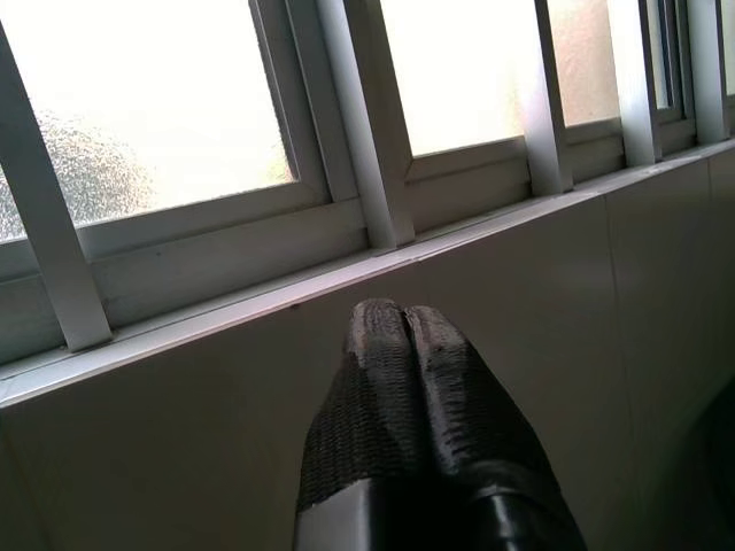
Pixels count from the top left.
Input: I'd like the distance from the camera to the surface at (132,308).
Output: 25.1 cm.
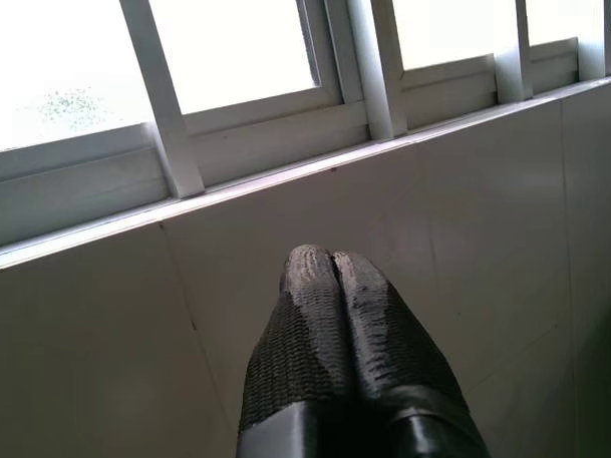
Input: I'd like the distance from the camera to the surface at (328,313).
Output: 6.7 cm.
